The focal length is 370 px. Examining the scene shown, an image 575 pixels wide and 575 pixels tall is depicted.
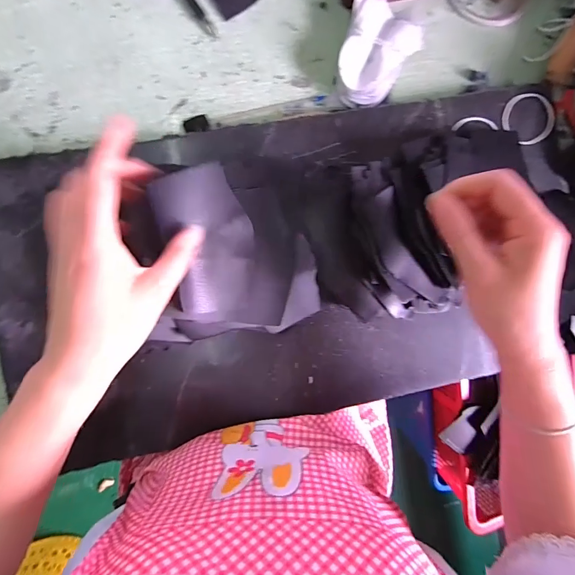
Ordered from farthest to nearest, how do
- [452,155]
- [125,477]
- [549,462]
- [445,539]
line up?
[445,539] → [125,477] → [452,155] → [549,462]

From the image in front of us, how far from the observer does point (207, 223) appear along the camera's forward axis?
278mm

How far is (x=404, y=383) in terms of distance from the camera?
1.283 ft

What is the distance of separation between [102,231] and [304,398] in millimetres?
250

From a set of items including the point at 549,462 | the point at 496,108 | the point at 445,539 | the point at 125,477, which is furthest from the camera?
the point at 445,539

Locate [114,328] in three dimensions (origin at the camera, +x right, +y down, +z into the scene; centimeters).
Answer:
(-10.4, 2.4, 22.4)

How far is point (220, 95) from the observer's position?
372mm

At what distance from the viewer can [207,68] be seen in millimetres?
369

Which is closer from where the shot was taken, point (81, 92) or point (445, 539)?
point (81, 92)

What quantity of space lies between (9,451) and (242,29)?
1.347ft

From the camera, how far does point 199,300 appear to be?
29.2cm

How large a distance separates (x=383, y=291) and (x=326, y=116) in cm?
18.4

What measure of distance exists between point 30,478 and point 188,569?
0.356 ft

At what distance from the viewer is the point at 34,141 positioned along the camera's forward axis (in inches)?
14.08

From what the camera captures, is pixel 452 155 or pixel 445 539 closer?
pixel 452 155

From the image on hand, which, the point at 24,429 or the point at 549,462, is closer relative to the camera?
the point at 24,429

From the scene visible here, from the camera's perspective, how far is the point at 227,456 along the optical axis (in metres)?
0.307

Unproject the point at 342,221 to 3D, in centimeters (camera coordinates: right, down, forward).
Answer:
(5.2, -6.3, 33.7)

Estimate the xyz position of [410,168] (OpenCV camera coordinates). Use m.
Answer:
(0.113, -0.110, 0.329)

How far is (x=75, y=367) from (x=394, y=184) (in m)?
0.287

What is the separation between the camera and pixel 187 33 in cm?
36.3

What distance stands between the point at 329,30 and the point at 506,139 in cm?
22.4

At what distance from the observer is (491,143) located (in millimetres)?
366
